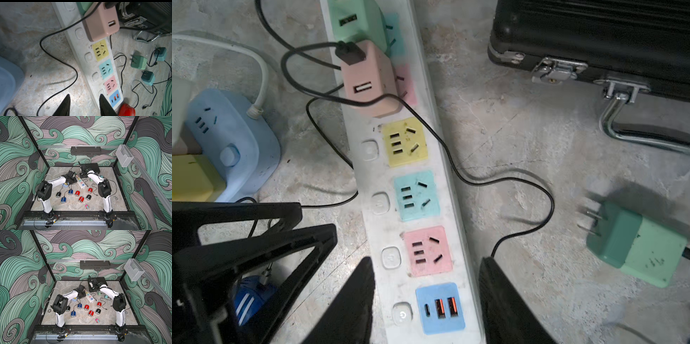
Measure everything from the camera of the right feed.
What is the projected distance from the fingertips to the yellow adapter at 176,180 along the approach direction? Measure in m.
Only counting the approach direction, the yellow adapter at 176,180 is forward of the fingertip plane by 0.092 metres.
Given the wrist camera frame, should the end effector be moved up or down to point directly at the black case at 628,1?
From the wrist cam's viewpoint, getting the tool on the black case at 628,1 means going up.
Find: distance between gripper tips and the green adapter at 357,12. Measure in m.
Measured from the fingertips, the green adapter at 357,12 is 0.145 metres away.
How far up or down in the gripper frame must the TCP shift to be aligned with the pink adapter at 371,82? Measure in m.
Looking through the wrist camera, the vertical separation between the gripper's forward line and the pink adapter at 371,82 is 0.049 metres up.
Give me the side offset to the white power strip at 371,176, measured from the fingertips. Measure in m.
The left/right displacement of the white power strip at 371,176 relative to the tool tip is 0.044 metres left.
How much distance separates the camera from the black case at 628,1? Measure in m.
The depth of the black case at 628,1 is 0.142 metres.
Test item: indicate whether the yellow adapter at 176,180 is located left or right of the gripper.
To line up with the yellow adapter at 176,180, the gripper must shift left.
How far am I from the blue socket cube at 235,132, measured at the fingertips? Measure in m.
The straight-line distance between the gripper tips and the blue socket cube at 235,132 is 0.223 metres.
